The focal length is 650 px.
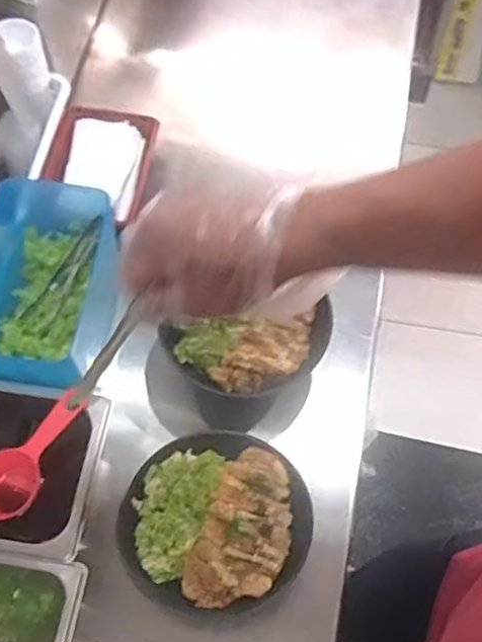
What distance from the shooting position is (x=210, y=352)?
0.699 metres

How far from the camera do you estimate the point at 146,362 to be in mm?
729

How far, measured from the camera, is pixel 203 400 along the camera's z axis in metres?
0.728

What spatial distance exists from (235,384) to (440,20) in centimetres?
163.3

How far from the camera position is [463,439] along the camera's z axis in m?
1.551

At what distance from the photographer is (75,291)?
2.517 feet

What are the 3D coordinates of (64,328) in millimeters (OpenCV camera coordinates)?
(-197, 17, 750)

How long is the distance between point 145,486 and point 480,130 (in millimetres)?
1826

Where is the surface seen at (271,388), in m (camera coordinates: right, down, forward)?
(0.033, 0.076, 0.684)

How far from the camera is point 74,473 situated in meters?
0.723

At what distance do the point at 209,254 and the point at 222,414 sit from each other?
329 mm

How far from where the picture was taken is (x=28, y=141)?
817mm

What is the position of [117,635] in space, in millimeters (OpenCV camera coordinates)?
(-128, 321, 609)

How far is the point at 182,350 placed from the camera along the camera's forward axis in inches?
27.56

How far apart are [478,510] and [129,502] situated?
1.050 metres

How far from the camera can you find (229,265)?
430 millimetres

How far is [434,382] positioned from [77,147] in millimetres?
993

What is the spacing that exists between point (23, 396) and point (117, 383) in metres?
0.101
